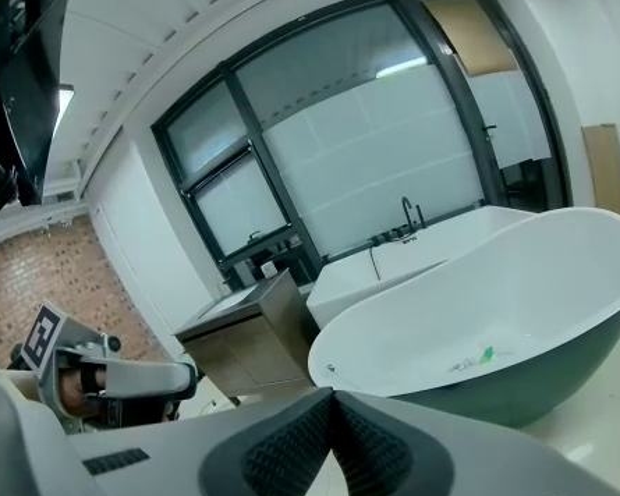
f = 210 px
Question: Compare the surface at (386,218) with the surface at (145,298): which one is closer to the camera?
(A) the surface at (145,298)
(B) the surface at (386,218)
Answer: B

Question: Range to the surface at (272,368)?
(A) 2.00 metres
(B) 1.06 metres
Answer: B

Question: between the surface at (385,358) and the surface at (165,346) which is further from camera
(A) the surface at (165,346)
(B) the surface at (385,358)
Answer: A

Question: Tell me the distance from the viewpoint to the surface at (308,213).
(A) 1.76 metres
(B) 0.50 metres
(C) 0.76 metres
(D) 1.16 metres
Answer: A

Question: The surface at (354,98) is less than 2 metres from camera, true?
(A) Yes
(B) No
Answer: A

